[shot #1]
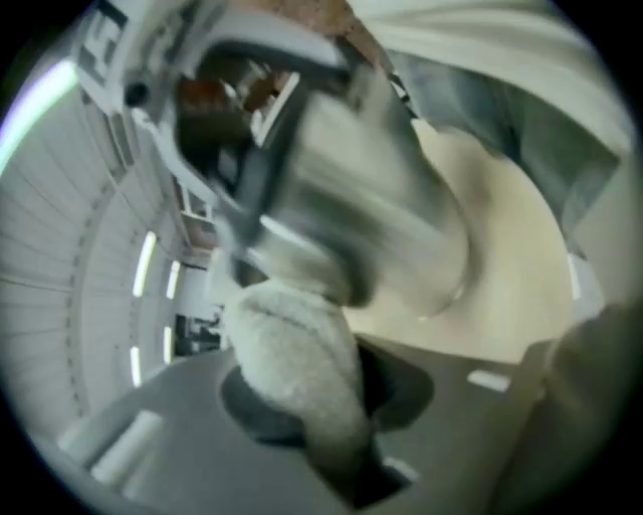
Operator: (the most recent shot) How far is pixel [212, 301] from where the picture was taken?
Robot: Roughly 16.0 inches.
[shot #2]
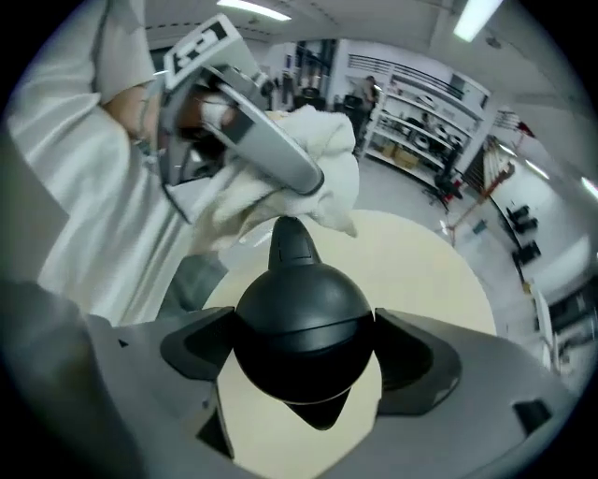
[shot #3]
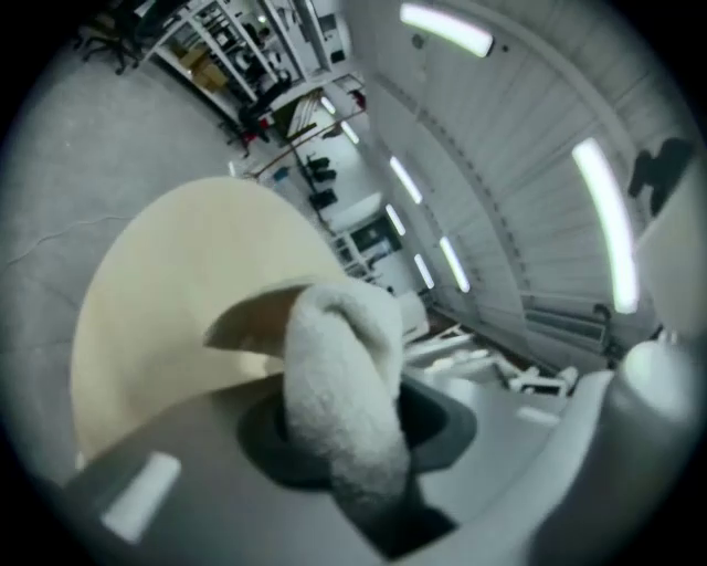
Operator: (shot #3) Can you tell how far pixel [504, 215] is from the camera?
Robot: 66.8 inches, roughly.
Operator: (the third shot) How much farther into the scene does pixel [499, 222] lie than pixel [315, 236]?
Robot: Something like 45.8 inches.
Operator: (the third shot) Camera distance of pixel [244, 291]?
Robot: Depth: 8.0 inches.
